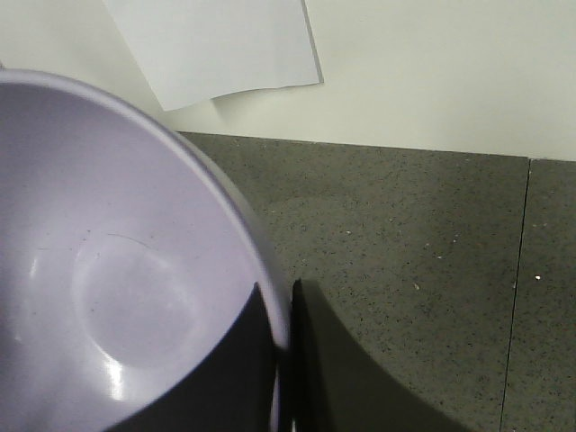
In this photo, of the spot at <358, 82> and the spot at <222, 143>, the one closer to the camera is the spot at <358, 82>.
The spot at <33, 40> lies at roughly 68.4 cm from the camera.
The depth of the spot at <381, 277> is 48.4 cm.
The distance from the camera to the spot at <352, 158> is 59.7 cm.
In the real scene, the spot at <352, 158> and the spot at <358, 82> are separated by 11.2 cm, point to point.
